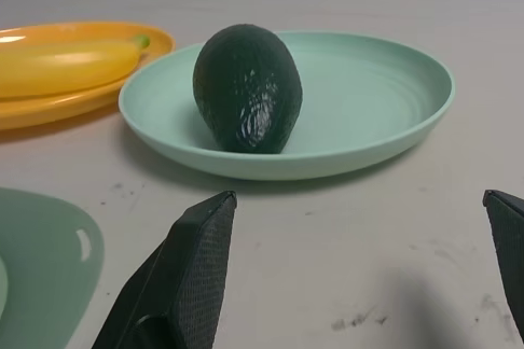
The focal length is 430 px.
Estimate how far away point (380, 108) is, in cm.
27.0
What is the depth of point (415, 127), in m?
0.205
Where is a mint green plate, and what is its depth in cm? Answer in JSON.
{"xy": [375, 94], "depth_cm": 28.6}
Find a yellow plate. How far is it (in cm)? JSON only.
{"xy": [32, 111], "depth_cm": 23.9}
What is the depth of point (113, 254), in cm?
17.0
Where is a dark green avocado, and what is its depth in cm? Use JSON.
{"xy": [246, 79], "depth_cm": 20.2}
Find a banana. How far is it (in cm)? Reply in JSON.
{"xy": [42, 70], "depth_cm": 28.2}
